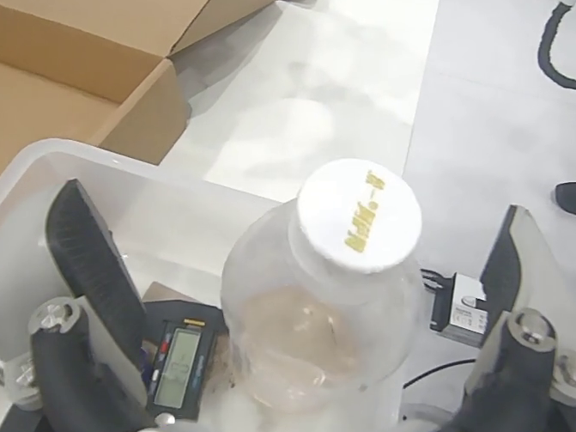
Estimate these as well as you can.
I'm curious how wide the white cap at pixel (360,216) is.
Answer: My estimate is 1.1 in.
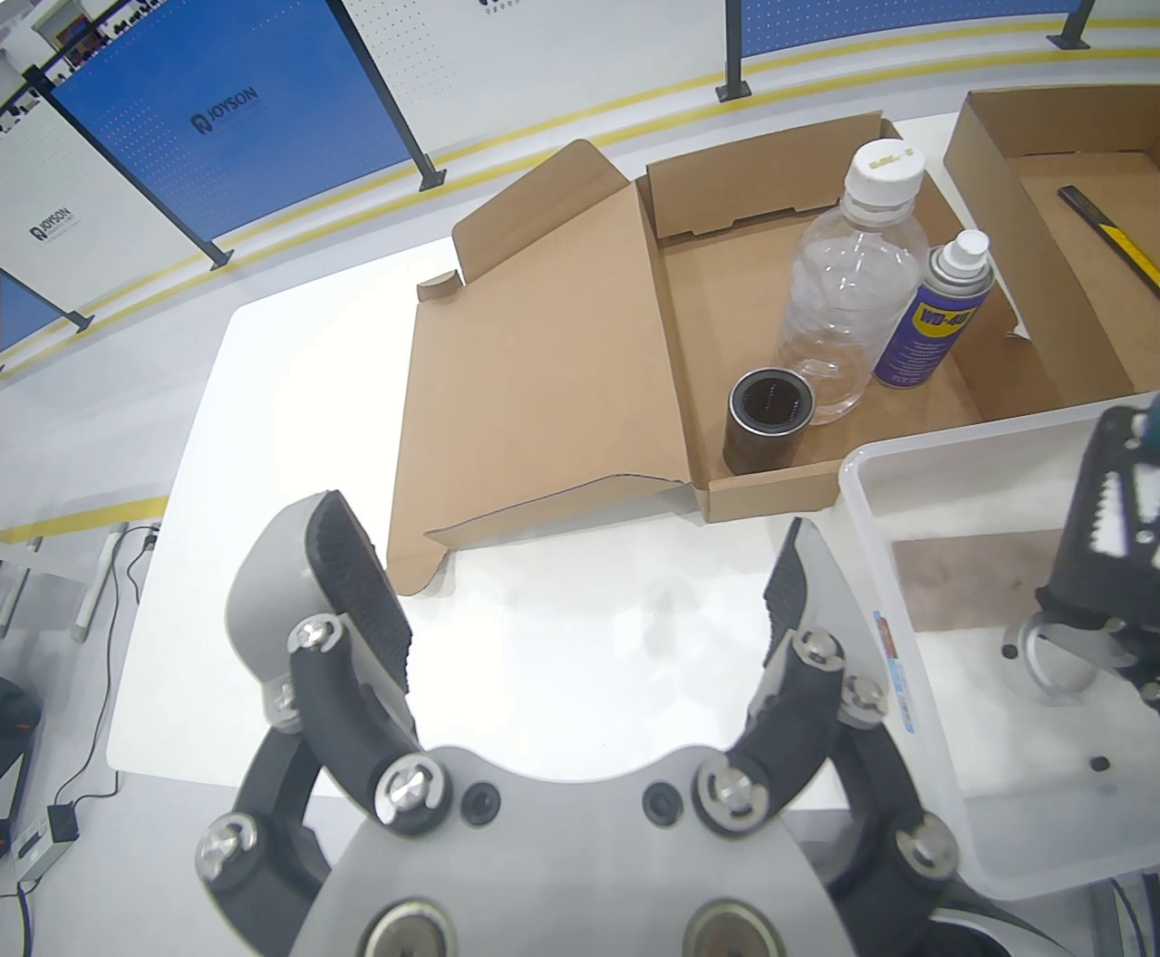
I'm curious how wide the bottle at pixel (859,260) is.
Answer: My estimate is 2.5 in.
